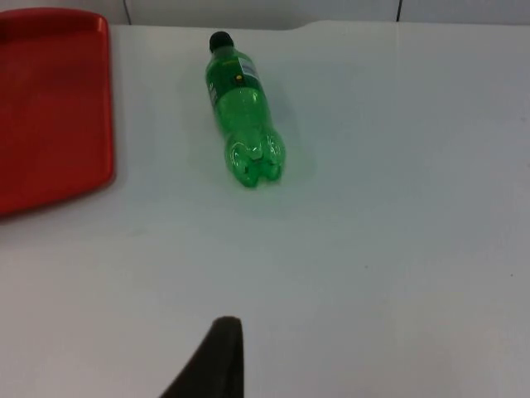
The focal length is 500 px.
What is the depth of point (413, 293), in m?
0.430
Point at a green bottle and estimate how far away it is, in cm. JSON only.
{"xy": [254, 152], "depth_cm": 48.6}
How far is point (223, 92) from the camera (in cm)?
54.0
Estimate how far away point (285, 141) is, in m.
0.563
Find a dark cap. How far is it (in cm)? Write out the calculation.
Pixel: (219, 39)
Edges: (209, 43), (230, 37)
Size in pixels = sqrt((230 - 209)^2 + (43 - 37)^2) = 22 px
Real size ≈ 2.7 cm
Distance = focal length * real size / size in pixels = 500 * 2.7 / 22 = 61.4 cm
